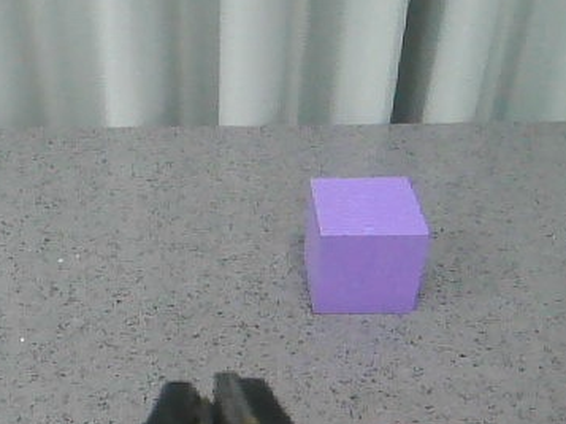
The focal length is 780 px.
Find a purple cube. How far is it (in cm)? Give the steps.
Position in the image: (365, 238)
Edges: (367, 178), (367, 312)
Size in the image = 312 - 178 = 134 px
True size ≈ 8.1 cm
Depth = focal length × true size / size in the image = 780 × 8.1 / 134 = 47.1 cm
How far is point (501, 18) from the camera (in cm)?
62.9
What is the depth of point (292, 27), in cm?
63.6
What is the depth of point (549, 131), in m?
0.64
